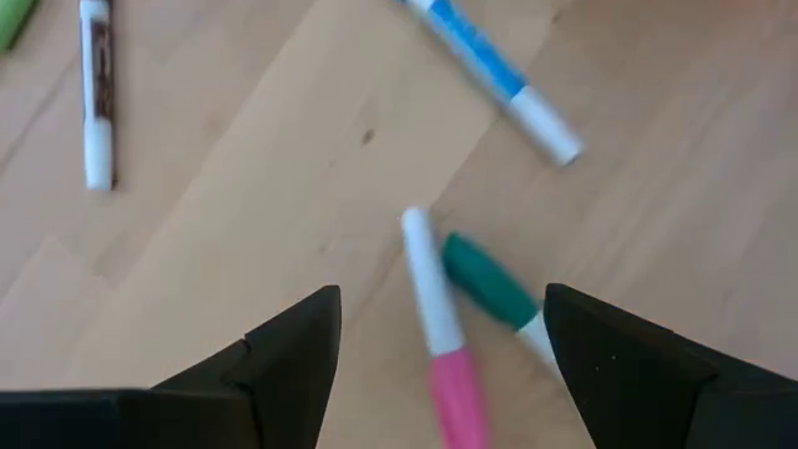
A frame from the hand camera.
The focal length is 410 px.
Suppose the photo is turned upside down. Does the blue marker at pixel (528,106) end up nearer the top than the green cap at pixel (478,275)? No.
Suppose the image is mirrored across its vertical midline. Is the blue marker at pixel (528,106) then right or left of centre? Left.
